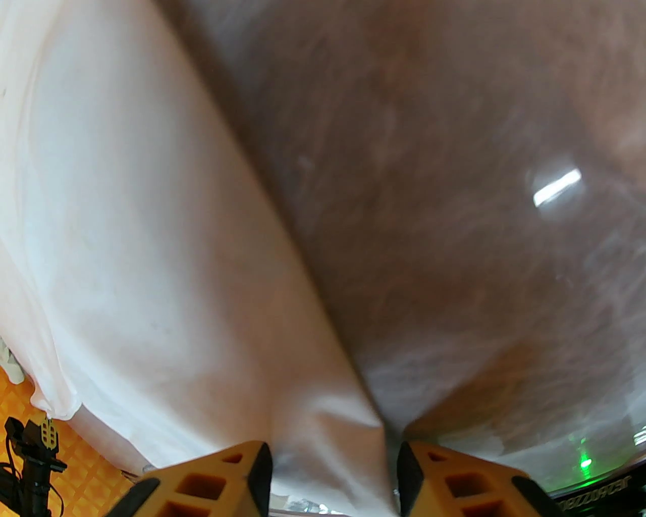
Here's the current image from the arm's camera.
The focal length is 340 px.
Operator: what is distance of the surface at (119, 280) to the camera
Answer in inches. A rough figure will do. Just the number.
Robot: 3
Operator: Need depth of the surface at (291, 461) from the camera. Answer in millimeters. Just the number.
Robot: 94
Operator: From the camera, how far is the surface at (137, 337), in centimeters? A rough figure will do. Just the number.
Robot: 10
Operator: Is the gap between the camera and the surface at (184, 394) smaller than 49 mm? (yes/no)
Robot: no
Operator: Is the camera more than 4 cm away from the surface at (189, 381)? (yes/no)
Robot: yes
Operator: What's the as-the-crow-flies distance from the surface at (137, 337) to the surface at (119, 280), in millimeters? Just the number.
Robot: 21
